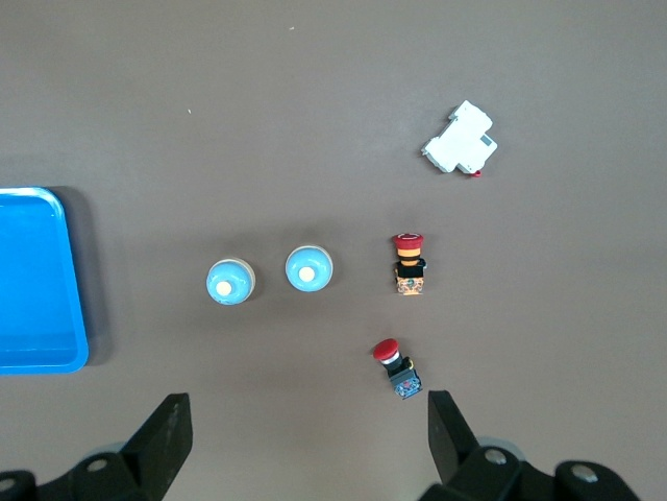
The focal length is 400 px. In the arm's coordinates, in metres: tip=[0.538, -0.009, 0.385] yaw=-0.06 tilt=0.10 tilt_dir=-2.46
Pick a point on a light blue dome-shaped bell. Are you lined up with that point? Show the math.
Light blue dome-shaped bell: pixel (309, 266)
Where the gripper would land: (345, 244)
Gap right in the image ~ -0.045 m
Gap up in the image ~ -0.022 m
Image right, in the arm's axes = (cos(yaw), sin(yaw)) = (cos(-0.06), sin(-0.06)) = (0.998, -0.060)
Image up, in the arm's axes = (-sin(yaw), cos(yaw)) = (0.060, 0.998)
Move = gap right * image right + gap up * image up = -0.045 * (0.998, -0.060) + (-0.022) * (0.060, 0.998) = (-0.046, -0.019) m
Target = tip + move = (0.538, -0.009) + (-0.046, -0.019) = (0.492, -0.028) m
Length of the move = sqrt((-0.046)**2 + (-0.019)**2) = 0.050 m
Lined up (within 0.02 m)? 0.050 >= 0.02, so no
